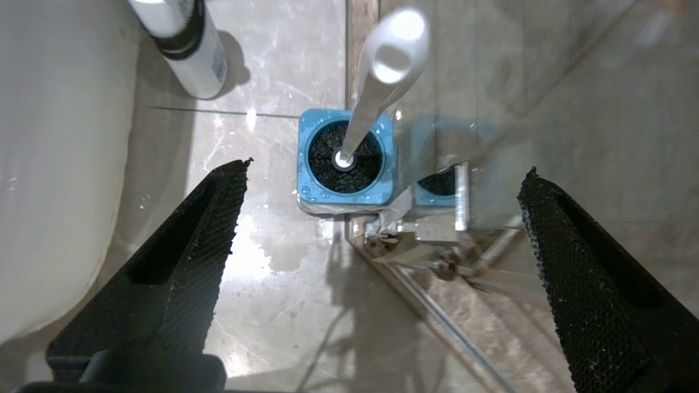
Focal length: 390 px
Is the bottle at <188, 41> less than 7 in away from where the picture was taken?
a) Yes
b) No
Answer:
b)
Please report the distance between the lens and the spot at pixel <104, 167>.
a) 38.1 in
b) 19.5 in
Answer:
b)
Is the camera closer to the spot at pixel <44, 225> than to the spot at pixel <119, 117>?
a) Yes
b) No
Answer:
a)
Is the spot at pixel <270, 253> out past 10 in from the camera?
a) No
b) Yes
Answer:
b)
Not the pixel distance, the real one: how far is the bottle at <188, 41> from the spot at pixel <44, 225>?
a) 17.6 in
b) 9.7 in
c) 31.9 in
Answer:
b)
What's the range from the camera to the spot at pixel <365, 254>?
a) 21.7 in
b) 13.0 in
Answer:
a)
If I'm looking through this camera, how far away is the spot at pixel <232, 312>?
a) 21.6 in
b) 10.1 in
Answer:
a)
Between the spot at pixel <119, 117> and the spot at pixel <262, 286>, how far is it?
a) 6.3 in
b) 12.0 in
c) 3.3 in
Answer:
b)
